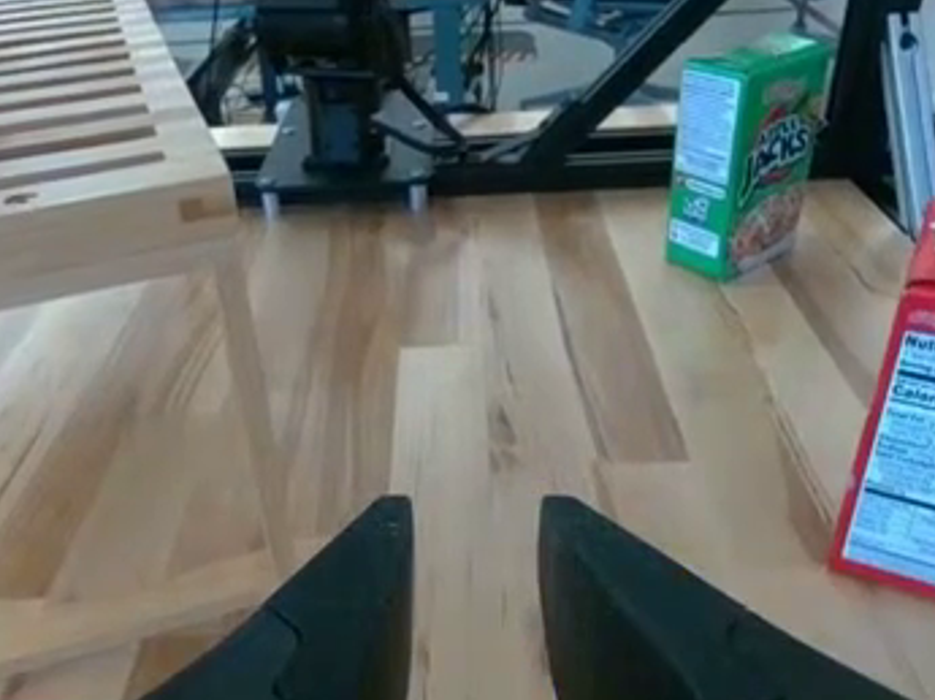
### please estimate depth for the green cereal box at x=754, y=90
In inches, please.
The depth is 17.7 in.

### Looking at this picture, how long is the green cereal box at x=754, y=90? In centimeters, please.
I'd put the green cereal box at x=754, y=90 at 12.8 cm.

